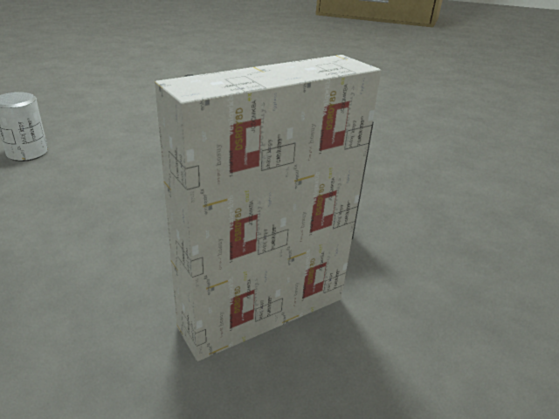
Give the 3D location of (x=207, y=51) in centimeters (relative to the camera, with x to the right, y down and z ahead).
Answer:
(-24.2, -52.9, 154.4)

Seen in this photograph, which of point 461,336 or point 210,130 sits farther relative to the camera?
point 461,336

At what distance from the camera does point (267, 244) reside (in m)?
0.458

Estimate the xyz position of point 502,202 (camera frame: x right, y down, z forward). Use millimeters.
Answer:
(377, -12, 807)

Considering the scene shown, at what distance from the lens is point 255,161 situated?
398mm

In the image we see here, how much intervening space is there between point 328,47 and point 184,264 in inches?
55.21

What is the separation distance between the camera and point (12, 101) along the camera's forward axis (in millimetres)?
791

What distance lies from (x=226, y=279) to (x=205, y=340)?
0.078 m

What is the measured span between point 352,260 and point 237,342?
21.7 cm

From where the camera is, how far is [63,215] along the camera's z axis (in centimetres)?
70.0

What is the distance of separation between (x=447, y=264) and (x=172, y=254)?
0.392m

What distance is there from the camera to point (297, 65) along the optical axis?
0.425m

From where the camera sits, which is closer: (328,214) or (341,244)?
(328,214)

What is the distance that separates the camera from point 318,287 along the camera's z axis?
542 mm

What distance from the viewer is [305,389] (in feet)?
1.539

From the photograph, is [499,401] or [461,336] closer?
[499,401]

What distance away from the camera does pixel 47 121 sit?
39.19 inches
